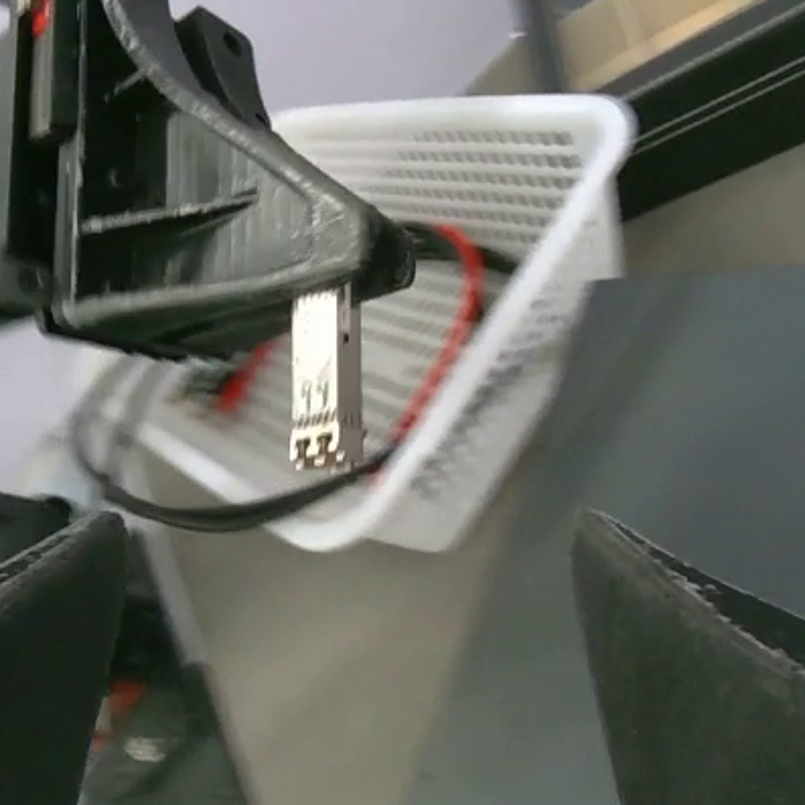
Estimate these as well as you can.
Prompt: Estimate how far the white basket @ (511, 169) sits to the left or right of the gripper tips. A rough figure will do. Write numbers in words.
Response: nine centimetres right

